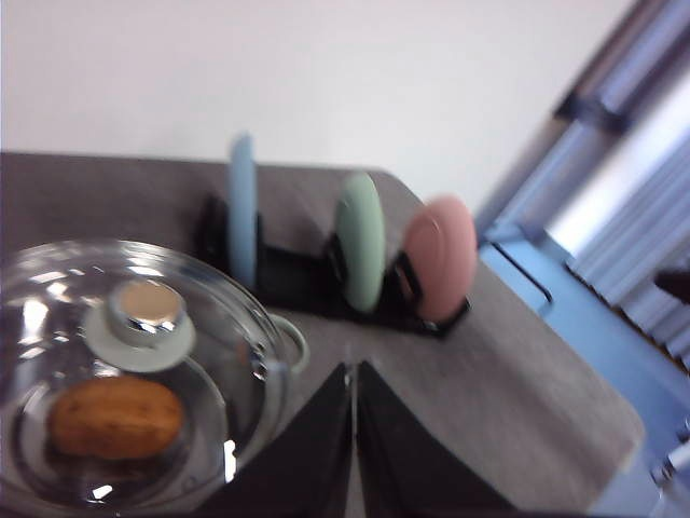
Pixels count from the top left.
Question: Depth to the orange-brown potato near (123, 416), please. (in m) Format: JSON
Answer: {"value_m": 0.361}

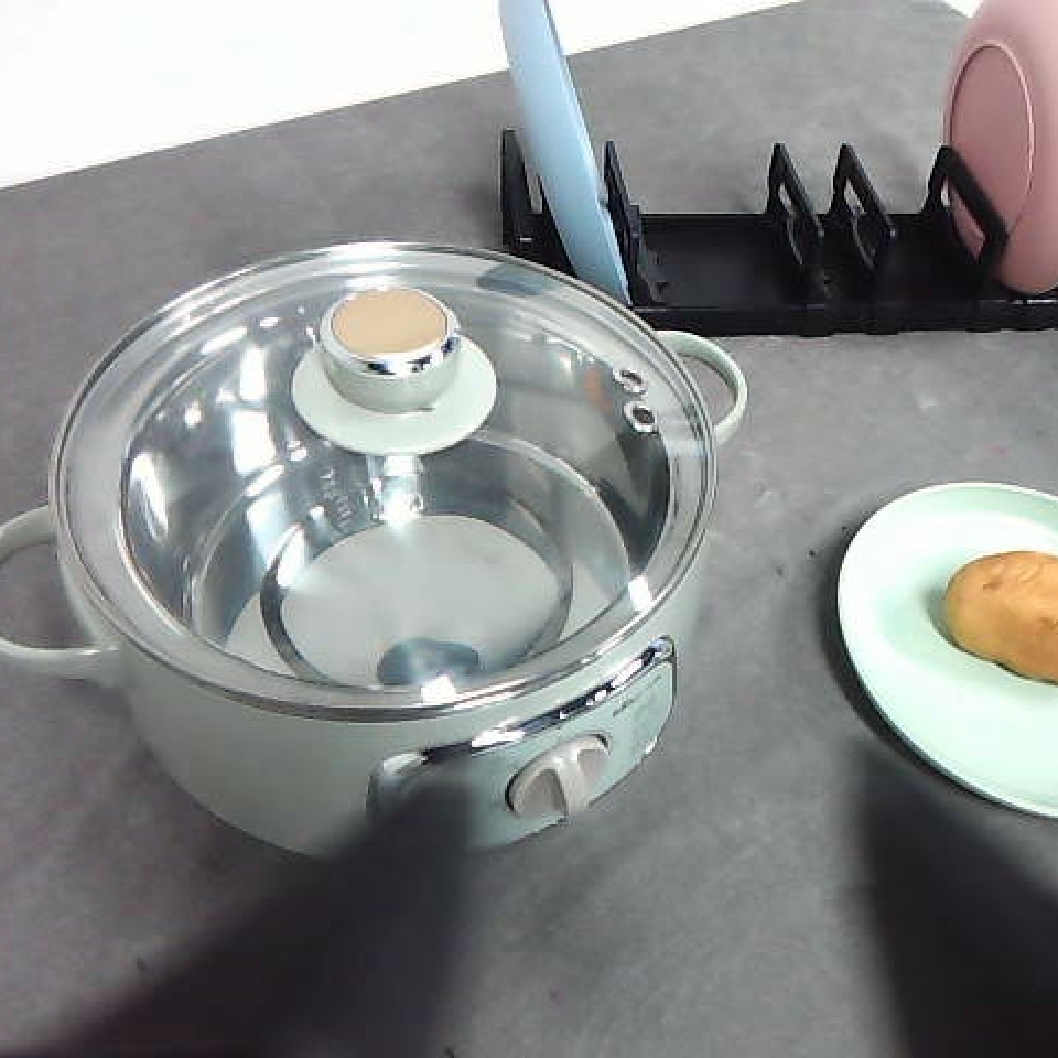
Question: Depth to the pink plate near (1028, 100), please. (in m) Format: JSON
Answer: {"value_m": 0.608}

